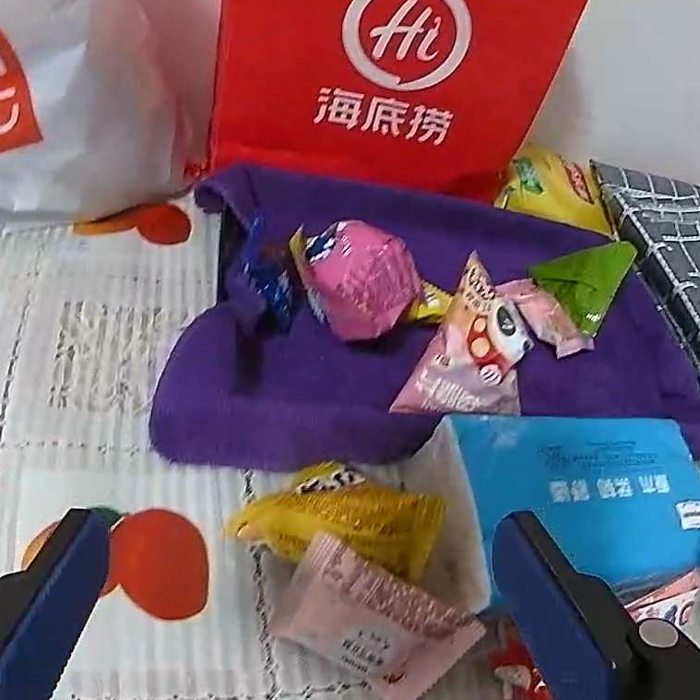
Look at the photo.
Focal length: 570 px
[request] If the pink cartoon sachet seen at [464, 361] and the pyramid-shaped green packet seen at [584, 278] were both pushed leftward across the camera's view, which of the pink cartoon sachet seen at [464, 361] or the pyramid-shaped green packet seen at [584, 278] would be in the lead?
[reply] the pink cartoon sachet
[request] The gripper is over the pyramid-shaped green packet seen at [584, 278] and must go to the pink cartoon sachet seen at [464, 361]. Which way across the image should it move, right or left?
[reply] left
